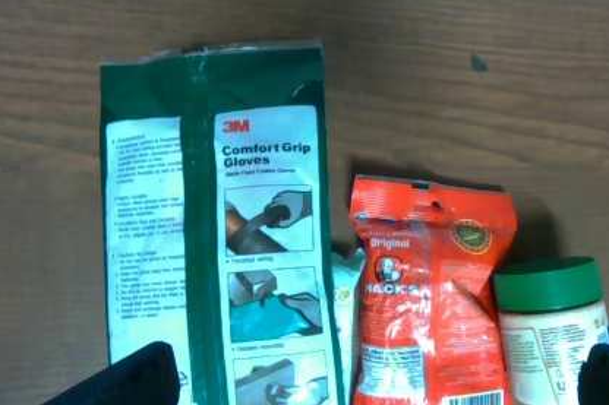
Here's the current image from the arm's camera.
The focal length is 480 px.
I need the green-lidded jar at the red snack bag near (435, 230). Do I move it left or right in the picture?
Left.
Compared with the green glove pack, is the red snack bag near (435, 230) on the right or the left in the picture?
Right.
The green glove pack stays where it is. Does the red snack bag near (435, 230) need to move up or down in the image to get there?
Up.
